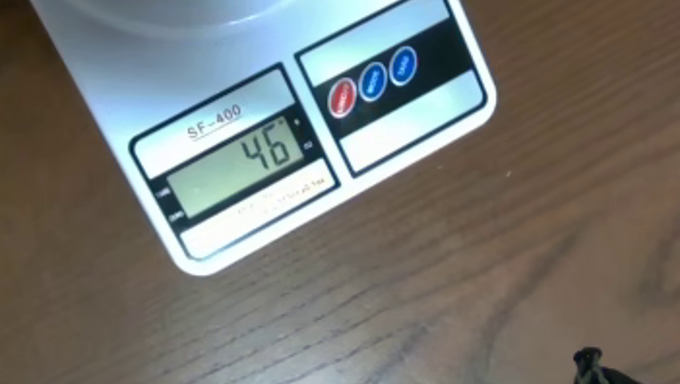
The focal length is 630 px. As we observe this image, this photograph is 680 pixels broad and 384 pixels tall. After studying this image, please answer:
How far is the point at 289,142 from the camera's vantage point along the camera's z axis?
0.249 metres

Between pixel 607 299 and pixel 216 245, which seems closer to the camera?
pixel 216 245

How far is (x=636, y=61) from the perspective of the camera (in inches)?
12.11

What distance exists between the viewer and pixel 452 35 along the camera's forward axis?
264 millimetres

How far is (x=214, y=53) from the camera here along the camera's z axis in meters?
0.237

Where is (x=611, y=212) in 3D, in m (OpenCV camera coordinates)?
(0.124, 0.009, 0.305)

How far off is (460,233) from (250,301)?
0.097 m

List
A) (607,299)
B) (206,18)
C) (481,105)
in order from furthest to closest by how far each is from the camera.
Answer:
(607,299), (481,105), (206,18)

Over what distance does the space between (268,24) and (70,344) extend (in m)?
0.151

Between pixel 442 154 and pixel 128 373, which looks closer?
pixel 128 373

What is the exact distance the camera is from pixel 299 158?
25.1 centimetres

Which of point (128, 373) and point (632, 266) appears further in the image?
point (632, 266)

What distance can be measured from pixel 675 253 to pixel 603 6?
12.0 centimetres

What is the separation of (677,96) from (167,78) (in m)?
0.237

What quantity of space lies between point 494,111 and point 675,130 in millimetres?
91

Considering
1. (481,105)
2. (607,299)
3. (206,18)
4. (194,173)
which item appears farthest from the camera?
(607,299)

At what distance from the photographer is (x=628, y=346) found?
309 mm

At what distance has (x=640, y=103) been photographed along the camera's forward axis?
0.308 m

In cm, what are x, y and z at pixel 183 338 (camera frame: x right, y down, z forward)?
(-6.6, 6.1, 25.8)

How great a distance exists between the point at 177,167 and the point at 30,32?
0.274 feet

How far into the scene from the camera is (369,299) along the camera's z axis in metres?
0.277

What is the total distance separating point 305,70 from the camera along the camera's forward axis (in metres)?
0.247

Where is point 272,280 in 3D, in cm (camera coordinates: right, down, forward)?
(-2.9, 3.7, 26.7)
